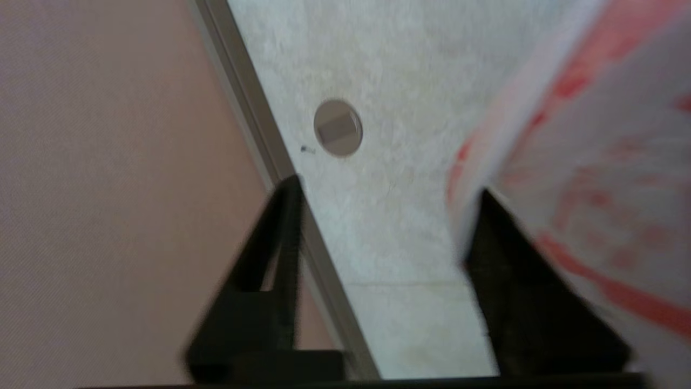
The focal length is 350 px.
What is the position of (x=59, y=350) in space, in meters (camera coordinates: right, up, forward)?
(-0.193, -0.105, 0.243)

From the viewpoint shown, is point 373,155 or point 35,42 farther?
point 373,155

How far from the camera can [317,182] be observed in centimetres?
41.7

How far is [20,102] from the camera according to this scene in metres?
0.25

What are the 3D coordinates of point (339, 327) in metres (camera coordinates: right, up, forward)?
(-0.002, -0.159, 0.435)

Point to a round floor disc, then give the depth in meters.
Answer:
(338, 128), 0.378 meters

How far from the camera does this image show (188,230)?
1.061ft

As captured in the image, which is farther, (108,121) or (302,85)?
(302,85)

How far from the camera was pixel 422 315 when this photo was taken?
39.4 centimetres

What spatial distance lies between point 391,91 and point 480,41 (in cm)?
8.7

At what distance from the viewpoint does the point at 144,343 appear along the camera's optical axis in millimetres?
281

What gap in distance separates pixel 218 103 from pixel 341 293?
0.878 feet

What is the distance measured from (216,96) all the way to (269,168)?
0.09 metres

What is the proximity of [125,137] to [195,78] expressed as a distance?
0.10m

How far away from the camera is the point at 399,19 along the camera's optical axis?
306 millimetres

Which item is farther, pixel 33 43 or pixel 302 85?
pixel 302 85

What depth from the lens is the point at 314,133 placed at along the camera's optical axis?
39.7 cm

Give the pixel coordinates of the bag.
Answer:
[609, 162]

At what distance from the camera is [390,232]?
38.4 centimetres
